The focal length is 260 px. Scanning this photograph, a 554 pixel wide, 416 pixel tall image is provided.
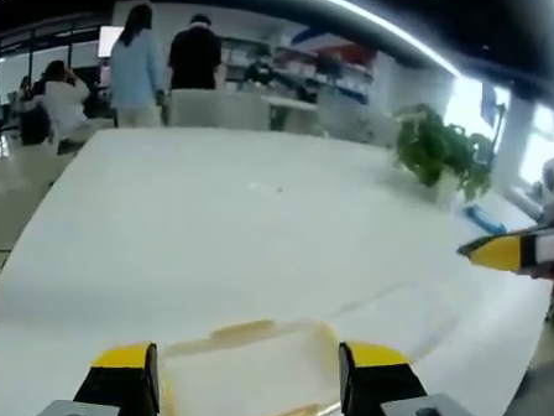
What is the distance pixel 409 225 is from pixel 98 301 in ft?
1.98

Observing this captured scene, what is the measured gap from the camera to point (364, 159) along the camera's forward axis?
1067 mm

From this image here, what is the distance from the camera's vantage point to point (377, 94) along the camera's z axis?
505.7 cm

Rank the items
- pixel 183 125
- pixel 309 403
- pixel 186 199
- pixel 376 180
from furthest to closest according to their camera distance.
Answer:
1. pixel 183 125
2. pixel 376 180
3. pixel 186 199
4. pixel 309 403

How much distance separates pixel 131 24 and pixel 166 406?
217.0 cm

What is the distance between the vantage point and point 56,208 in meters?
0.35

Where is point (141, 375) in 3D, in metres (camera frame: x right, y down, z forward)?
(-0.045, 0.057, 0.067)

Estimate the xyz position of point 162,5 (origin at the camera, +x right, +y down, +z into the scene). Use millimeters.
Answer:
(-1755, -3430, 3100)

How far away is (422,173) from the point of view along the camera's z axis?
0.76 metres

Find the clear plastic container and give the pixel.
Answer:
[241,383]

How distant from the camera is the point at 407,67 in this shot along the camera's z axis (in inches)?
189.57

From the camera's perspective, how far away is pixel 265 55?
4143 mm

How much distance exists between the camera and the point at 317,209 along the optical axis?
20.63 inches

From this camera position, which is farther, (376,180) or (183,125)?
(183,125)

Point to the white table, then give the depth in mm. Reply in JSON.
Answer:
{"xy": [215, 222], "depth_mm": 416}

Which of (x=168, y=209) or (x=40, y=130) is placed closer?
(x=168, y=209)

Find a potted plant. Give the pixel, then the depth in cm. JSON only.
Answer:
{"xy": [437, 152], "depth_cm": 69.0}

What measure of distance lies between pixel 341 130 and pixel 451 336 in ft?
6.78

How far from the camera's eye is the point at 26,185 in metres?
1.62

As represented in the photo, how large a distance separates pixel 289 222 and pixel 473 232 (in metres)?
0.59
